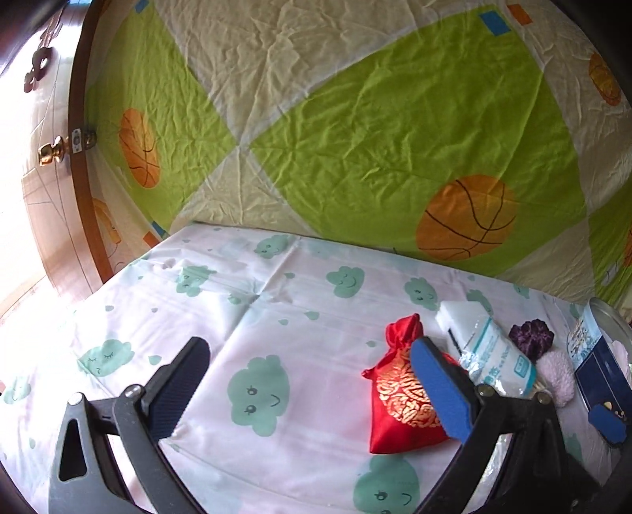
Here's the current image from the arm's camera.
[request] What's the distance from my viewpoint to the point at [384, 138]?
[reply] 23.5 centimeters.
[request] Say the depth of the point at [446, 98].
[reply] 18.6 centimeters.
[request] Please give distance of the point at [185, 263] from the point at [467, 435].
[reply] 32.8 centimeters.
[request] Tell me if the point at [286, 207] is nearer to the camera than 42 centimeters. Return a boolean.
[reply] True
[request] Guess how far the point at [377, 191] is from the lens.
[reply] 27.5 centimeters.
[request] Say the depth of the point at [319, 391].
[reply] 16.4 centimeters.
